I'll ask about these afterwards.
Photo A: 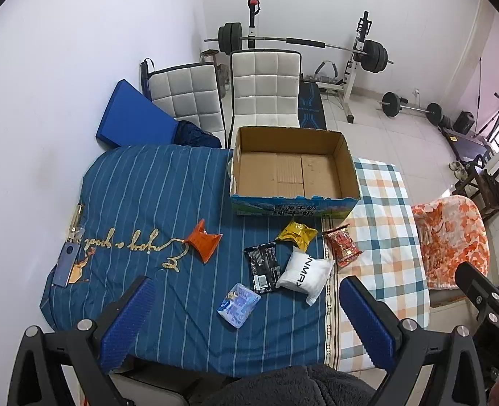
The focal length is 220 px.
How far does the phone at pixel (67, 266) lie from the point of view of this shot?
Looking through the camera, the phone at pixel (67, 266) is about 0.505 m away.
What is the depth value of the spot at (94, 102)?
From the lens, the spot at (94, 102) is about 0.645 m away.
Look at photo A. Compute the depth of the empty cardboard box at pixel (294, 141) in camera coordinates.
Looking through the camera, the empty cardboard box at pixel (294, 141) is about 0.702 m away.
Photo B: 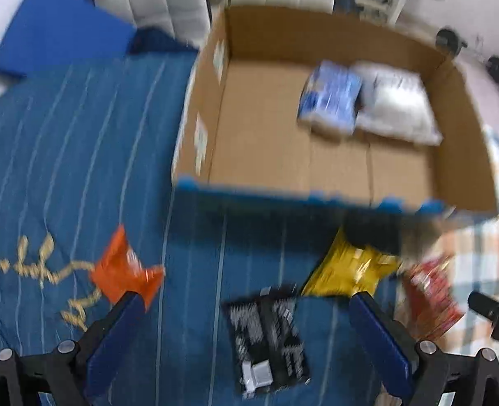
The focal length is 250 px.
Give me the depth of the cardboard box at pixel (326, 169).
The z-distance from the camera to the cardboard box at pixel (326, 169) is 0.321 m.
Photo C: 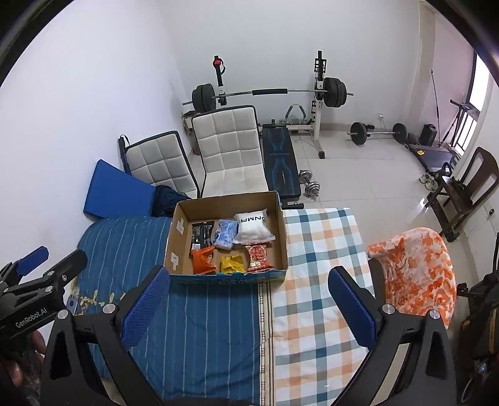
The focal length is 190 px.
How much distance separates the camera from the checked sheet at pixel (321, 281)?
Measured from the camera, the checked sheet at pixel (321, 281) is 0.517 m away.
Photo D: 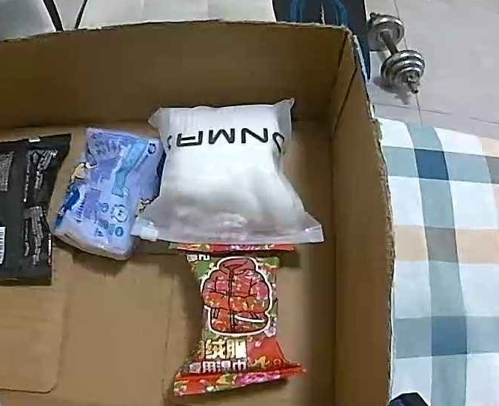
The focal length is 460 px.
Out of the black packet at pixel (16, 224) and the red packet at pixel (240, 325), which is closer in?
Of the black packet at pixel (16, 224) and the red packet at pixel (240, 325), the lower depth value goes to the red packet.
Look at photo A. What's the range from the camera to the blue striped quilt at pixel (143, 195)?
The z-distance from the camera to the blue striped quilt at pixel (143, 195) is 0.653 m.
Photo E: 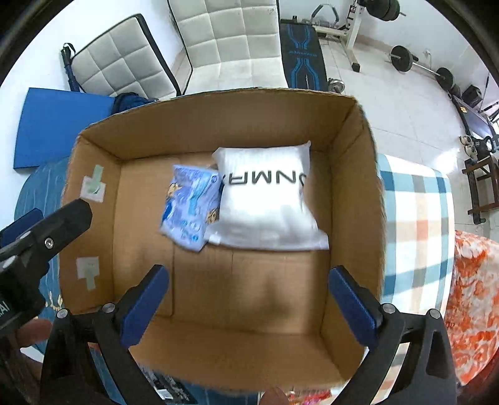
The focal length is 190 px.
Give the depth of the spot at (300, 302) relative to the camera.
The spot at (300, 302) sits 0.217 m from the camera.
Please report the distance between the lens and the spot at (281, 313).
The spot at (281, 313) has a depth from the camera of 0.217 m.
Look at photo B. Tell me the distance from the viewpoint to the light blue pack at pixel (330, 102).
The light blue pack at pixel (330, 102) is at a depth of 0.305 m.
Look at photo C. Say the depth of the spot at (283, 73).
Relative to the camera, the spot at (283, 73) sits at a depth of 1.609 m.
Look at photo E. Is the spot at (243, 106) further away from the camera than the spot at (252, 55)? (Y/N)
N.
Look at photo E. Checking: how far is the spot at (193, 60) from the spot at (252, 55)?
The spot at (193, 60) and the spot at (252, 55) sit about 0.254 m from each other.
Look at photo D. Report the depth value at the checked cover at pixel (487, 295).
The camera sees the checked cover at pixel (487, 295) at a depth of 0.337 m.
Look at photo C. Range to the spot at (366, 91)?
The distance between the lens and the spot at (366, 91) is 1.645 m.
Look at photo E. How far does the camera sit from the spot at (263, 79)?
The distance from the camera to the spot at (263, 79) is 0.600 m.
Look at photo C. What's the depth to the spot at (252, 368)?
The z-distance from the camera to the spot at (252, 368) is 0.394 m.
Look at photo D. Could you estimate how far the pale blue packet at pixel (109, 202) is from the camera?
From where the picture was taken, the pale blue packet at pixel (109, 202) is about 0.323 m away.
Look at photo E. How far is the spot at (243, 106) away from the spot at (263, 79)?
distance from the spot at (243, 106) to the spot at (263, 79) is roughly 0.597 m
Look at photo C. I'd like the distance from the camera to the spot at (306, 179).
The spot at (306, 179) appears at a camera distance of 1.616 m.
